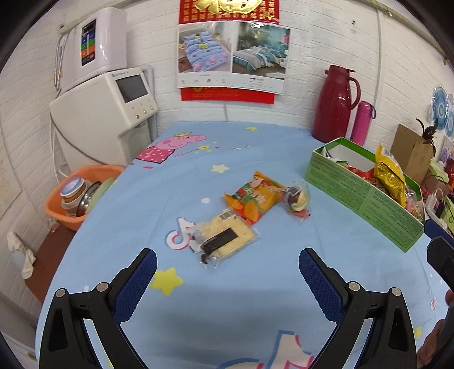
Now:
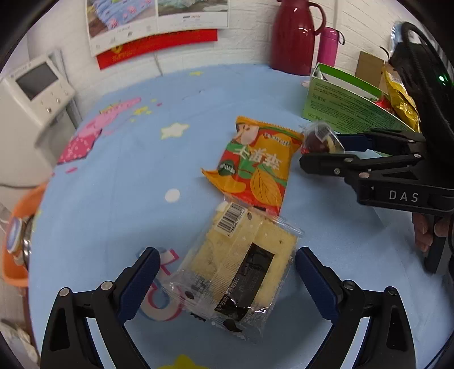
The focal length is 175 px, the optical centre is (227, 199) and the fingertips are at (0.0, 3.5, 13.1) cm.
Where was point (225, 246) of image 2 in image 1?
[218, 224]
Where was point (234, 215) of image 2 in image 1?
[228, 214]
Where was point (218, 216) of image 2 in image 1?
[221, 213]
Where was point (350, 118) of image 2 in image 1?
[336, 184]
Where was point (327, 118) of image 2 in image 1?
[320, 182]
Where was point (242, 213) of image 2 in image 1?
[232, 215]
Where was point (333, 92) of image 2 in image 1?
[325, 164]
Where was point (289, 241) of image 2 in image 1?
[249, 235]
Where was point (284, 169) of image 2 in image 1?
[266, 205]
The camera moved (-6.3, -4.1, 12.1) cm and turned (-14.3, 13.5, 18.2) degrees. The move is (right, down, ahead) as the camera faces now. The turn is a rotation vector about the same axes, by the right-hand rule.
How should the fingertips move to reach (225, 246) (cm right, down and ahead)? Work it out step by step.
Same point in image 1: (218, 224)
Lens distortion: small
Without the rotation = (218, 224) rotated by (14.3, -13.5, -18.2) degrees = (178, 189)
Parallax in y = 189 − 246 = -57 px
Pixels from centre = 189 − 199 = -10 px
Depth = (focal length × move down − pixels from centre × move ahead) ÷ parallax = (175 × (-4.1) − (-10) × 12.1) ÷ (-57) = (-717.5 − (-121)) ÷ (-57) = -596.5 ÷ (-57) = 10.5 cm
Right of the camera = (x − centre x) × depth ÷ focal length = (225 − 227) × 10.5 ÷ 175 = -0.1 cm
Down from the camera = (y − centre y) × depth ÷ focal length = (246 − 199) × 10.5 ÷ 175 = 2.8 cm
Offset = (right, down, depth) − fingertips = (-0.1, 2.8, 10.5) − (0.0, 3.5, 13.1) = (-0.1, -0.7, -2.6) cm
Between the fingers? maybe
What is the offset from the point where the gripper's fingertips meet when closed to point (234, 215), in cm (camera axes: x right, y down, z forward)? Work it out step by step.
Same point in image 1: (228, 214)
Lens distortion: small
Without the rotation = (228, 214) rotated by (14.3, -13.5, -18.2) degrees = (184, 176)
Parallax in x = 184 − 234 = -50 px
Pixels from centre = 184 − 227 = -43 px
Depth = (focal length × move right − pixels from centre × move ahead) ÷ parallax = (175 × (-6.3) − (-43) × 12.1) ÷ (-50) = (-1102.5 − (-520.3)) ÷ (-50) = -582.2 ÷ (-50) = 11.6 cm
Right of the camera = (x − centre x) × depth ÷ focal length = (234 − 227) × 11.6 ÷ 175 = 0.5 cm
Down from the camera = (y − centre y) × depth ÷ focal length = (215 − 199) × 11.6 ÷ 175 = 1.1 cm
Offset = (right, down, depth) − fingertips = (0.5, 1.1, 11.6) − (0.0, 3.5, 13.1) = (0.5, -2.4, -1.5) cm
Between the fingers? no
